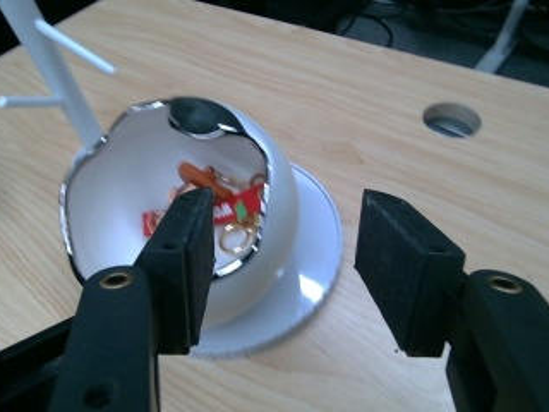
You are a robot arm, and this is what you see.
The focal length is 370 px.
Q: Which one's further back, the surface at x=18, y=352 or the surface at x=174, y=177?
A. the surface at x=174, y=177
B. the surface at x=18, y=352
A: A
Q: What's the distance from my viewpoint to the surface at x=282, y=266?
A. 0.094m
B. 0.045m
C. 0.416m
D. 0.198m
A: D
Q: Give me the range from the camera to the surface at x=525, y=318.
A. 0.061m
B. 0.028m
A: A
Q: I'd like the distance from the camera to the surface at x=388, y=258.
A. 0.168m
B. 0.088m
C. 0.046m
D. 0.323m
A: B
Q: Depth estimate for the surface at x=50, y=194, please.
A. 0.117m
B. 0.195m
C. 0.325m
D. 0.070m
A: C
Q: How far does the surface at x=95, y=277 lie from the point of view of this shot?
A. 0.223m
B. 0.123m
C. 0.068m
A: C
